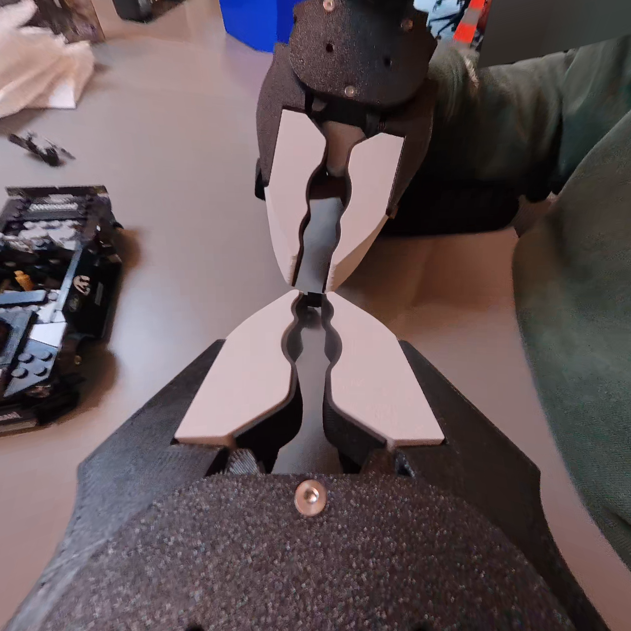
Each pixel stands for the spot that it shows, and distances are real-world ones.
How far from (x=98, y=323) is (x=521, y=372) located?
291 mm

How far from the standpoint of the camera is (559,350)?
17.8cm

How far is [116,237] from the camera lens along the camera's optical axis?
217 mm

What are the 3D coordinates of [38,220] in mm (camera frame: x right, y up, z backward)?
(-195, 67, -186)

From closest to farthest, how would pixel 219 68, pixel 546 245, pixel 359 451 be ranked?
pixel 359 451 → pixel 546 245 → pixel 219 68

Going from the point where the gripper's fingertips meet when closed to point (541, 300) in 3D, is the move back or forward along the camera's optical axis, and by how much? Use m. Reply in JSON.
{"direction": "forward", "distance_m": 0.058}

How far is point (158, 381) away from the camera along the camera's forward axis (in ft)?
0.532

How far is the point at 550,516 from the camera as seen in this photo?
0.474 feet

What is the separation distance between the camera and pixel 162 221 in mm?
232

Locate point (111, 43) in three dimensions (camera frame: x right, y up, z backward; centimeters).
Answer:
(-32.6, 43.6, -42.4)

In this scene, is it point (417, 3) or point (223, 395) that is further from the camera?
point (417, 3)

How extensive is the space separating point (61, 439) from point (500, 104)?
1.333 ft

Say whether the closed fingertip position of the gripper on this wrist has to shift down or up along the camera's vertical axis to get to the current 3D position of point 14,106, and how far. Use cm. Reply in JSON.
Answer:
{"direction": "up", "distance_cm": 20.9}

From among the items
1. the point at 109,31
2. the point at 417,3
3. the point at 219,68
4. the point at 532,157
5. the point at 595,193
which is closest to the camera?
the point at 595,193

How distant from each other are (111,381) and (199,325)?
5.9 cm

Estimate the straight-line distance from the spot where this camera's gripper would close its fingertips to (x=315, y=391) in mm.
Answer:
63

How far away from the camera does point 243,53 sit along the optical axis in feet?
1.512

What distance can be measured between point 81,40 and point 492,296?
667 millimetres

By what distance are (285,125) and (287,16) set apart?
0.472 meters

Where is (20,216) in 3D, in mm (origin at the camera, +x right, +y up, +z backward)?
(-205, 69, -184)

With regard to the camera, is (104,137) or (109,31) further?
(109,31)

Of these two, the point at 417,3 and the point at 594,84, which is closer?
the point at 594,84

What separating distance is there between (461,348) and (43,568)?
0.834ft

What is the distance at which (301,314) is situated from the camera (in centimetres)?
12.2

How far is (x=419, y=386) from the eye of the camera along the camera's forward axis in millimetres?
77

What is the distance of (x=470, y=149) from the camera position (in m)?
0.257

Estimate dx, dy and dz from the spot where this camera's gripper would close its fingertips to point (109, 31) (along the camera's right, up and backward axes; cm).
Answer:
(-35.9, 48.8, -32.0)
